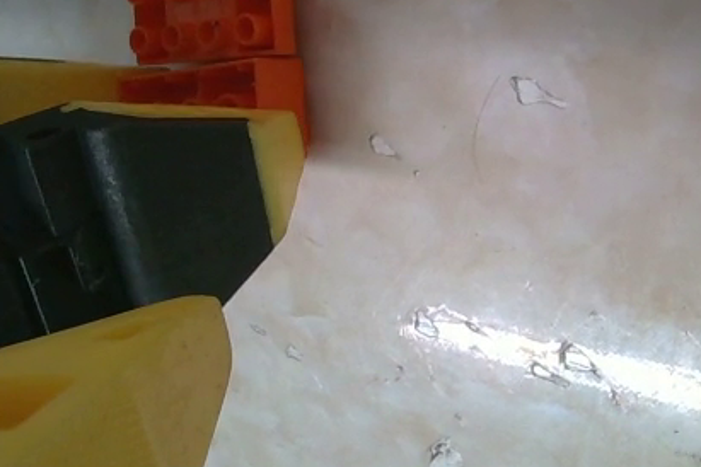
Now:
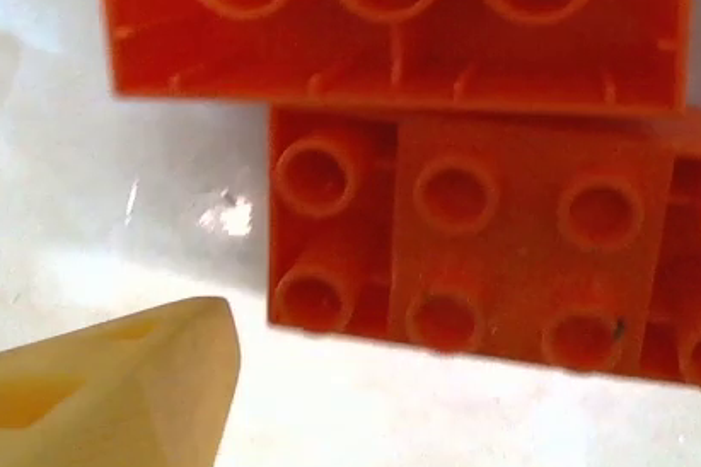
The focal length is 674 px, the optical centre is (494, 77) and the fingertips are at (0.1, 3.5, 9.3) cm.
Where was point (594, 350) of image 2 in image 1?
[211, 34]
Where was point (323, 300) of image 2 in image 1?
[140, 38]
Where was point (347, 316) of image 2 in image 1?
[147, 42]
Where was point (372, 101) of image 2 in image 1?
out of view
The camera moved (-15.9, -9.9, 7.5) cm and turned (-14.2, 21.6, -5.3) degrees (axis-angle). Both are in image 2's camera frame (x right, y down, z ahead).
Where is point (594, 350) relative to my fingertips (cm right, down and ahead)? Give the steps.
Same point in image 1: (211, 34)
Lens distortion: small
With the camera's turn undone = (211, 34) rotated by (14.2, -21.6, 5.3) degrees = (-184, -234)
Disparity in x = -184 − 594 = -778 px
Pixels from centre = -184 − 494 = -678 px
Depth = (focal length × move right − pixels from centre × move ahead) / disparity = (674 × (-15.9) − (-678) × 7.5) / (-778) = (-10716.6 − (-5085)) / (-778) = -5631.6 / (-778) = 7.2 cm
Right of the camera = (x − centre x) × depth / focal length = (594 − 494) × 7.2 / 674 = 1.1 cm
Down from the camera = (y − centre y) × depth / focal length = (350 − 77) × 7.2 / 674 = 2.9 cm
Offset = (right, down, depth) − fingertips = (1.1, 2.9, 7.2) − (0.1, 3.5, 9.3) = (1.0, -0.6, -2.1) cm
Is that point where the fingertips would close? maybe
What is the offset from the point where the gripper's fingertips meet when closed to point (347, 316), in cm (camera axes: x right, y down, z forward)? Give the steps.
Same point in image 1: (147, 42)
Lens distortion: small
With the camera's turn undone = (147, 42) rotated by (14.2, -21.6, 5.3) degrees = (-303, -242)
Disparity in x = -303 − 347 = -650 px
Pixels from centre = -303 − 494 = -797 px
Depth = (focal length × move right − pixels from centre × move ahead) / disparity = (674 × (-15.9) − (-797) × 7.5) / (-650) = (-10716.6 − (-5977.5)) / (-650) = -4739.1 / (-650) = 7.3 cm
Right of the camera = (x − centre x) × depth / focal length = (347 − 494) × 7.3 / 674 = -1.6 cm
Down from the camera = (y − centre y) × depth / focal length = (316 − 77) × 7.3 / 674 = 2.6 cm
Offset = (right, down, depth) − fingertips = (-1.6, 2.6, 7.3) − (0.1, 3.5, 9.3) = (-1.7, -0.9, -2.0) cm
Is that point where the fingertips would close? maybe
